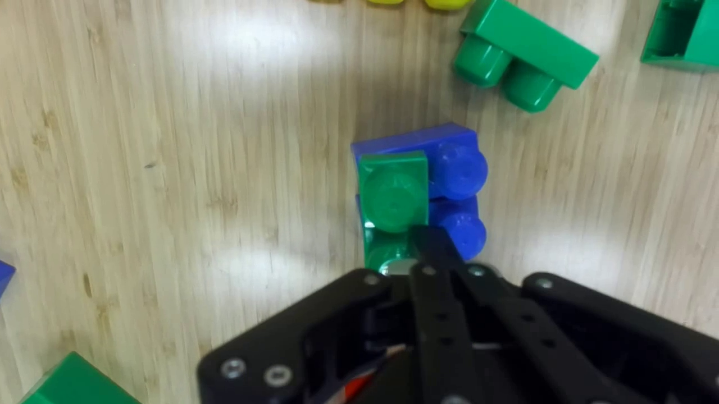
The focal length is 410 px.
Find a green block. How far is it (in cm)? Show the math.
Location: (515, 49)
Edge pixels: (461, 26), (565, 86)
Size in the image = √((565 - 461)² + (86 - 26)²) = 120 px
Physical size ≈ 6.3 cm
Depth = focal length · physical size / size in the image = 410 · 6.3 / 120 = 21.5 cm
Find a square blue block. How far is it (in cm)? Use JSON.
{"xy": [447, 143], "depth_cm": 18.9}
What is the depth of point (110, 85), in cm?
22.6
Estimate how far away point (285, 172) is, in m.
0.25
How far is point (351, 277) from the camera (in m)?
0.12
